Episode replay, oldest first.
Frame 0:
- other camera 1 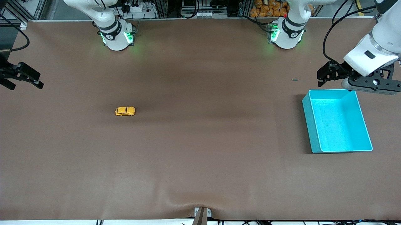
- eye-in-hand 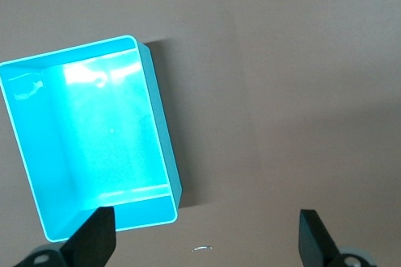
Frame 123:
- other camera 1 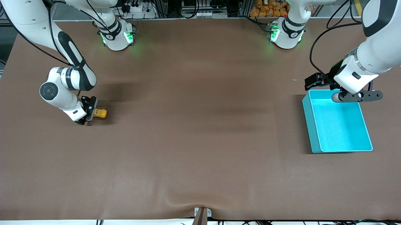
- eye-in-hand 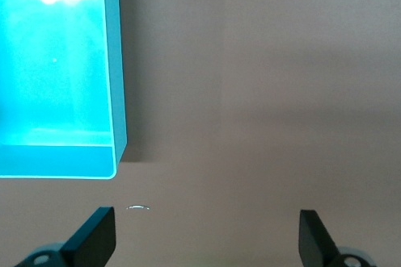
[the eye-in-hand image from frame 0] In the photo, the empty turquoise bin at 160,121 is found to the left of the gripper.
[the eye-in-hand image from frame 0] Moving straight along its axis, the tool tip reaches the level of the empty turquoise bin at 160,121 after sixteen inches.
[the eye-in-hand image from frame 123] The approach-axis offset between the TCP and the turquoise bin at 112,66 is twelve inches.
